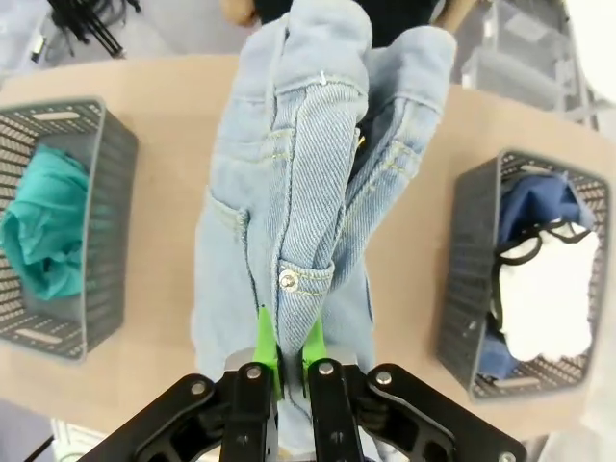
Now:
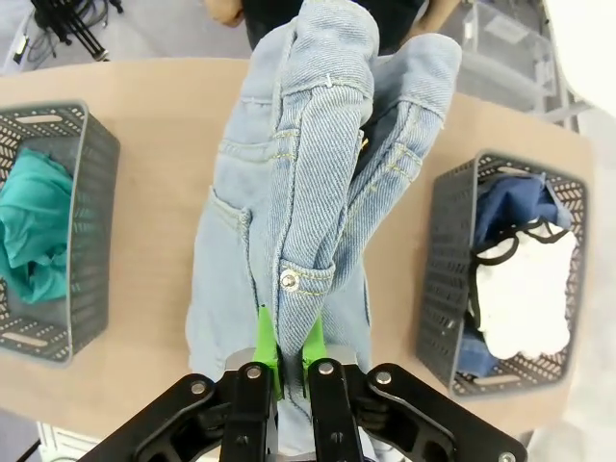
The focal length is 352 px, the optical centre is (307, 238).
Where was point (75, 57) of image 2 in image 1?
[93, 55]
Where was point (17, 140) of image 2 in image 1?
[34, 137]
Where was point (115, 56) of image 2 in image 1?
[132, 54]
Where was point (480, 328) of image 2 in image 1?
[502, 330]
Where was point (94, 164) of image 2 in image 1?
[112, 160]
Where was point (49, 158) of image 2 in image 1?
[66, 155]
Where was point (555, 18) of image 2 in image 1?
[574, 15]
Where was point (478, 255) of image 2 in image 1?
[501, 255]
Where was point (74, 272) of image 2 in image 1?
[90, 269]
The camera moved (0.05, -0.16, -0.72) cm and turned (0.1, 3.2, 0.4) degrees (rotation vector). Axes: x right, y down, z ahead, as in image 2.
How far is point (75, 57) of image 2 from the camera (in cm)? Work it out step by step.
Match in image 1: (93, 55)
Lens distortion: too large to triangulate
Depth by eye ≈ 122.2 cm
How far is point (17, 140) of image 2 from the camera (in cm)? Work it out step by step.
Match in image 1: (34, 137)
Lens distortion: too large to triangulate
Depth by eye ≈ 40.0 cm
